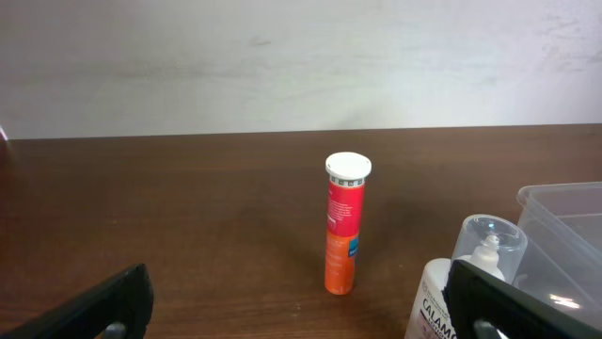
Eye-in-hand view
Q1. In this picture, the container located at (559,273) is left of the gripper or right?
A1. Easy: right.

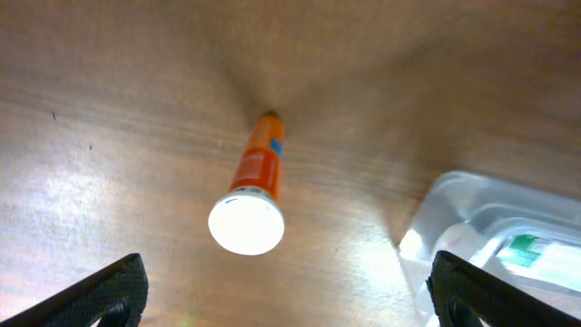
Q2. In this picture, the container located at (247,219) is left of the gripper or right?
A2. Easy: left.

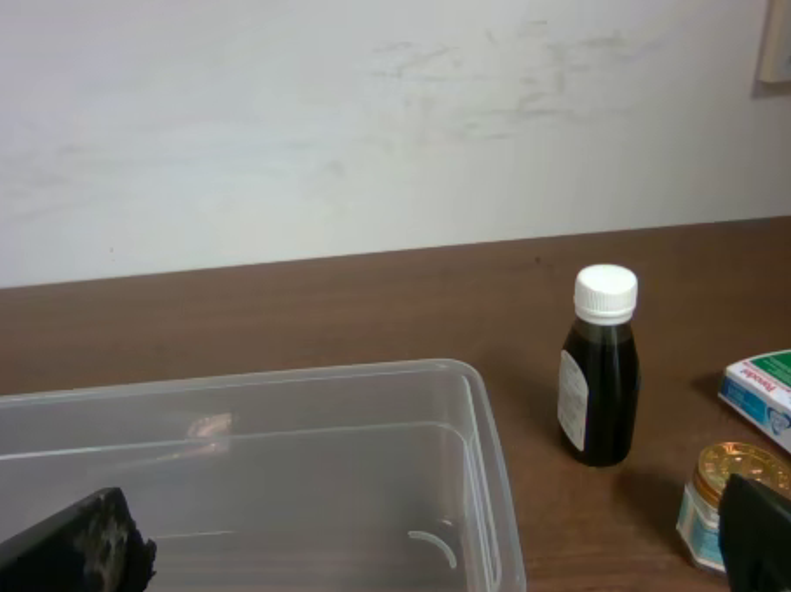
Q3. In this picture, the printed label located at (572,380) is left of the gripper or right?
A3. Easy: right.

